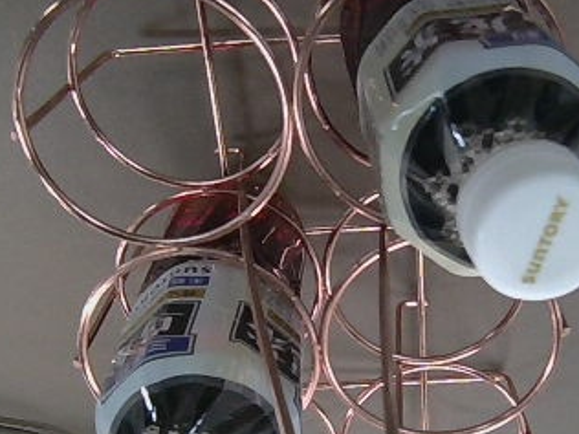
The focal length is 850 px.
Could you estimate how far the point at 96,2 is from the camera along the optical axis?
0.384 metres

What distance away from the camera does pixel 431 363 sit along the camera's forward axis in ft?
1.362

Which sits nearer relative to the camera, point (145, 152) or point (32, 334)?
point (145, 152)

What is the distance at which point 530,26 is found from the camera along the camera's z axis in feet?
0.686

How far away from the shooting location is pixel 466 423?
1.451ft

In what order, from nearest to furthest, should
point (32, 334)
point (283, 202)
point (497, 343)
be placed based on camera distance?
point (283, 202) < point (497, 343) < point (32, 334)

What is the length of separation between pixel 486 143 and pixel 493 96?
1.1 centimetres

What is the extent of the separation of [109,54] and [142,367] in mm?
182

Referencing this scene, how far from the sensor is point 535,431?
1.440 ft

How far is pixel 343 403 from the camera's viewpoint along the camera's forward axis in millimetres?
448

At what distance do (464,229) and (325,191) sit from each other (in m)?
0.220

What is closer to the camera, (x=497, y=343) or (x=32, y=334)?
(x=497, y=343)

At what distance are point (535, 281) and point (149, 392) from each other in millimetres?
118

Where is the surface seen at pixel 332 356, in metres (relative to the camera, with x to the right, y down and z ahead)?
(0.022, 0.072, 0.437)

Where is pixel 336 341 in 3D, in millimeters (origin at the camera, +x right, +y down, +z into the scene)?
(24, 64, 433)

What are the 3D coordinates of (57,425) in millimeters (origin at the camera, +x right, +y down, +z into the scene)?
(-130, 117, 481)

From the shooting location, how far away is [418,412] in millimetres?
442

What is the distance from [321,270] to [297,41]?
0.345ft

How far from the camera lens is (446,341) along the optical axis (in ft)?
1.392

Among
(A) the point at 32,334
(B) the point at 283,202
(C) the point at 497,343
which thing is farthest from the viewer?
(A) the point at 32,334

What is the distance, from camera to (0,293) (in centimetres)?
45.0

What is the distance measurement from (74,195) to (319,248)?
12.0cm
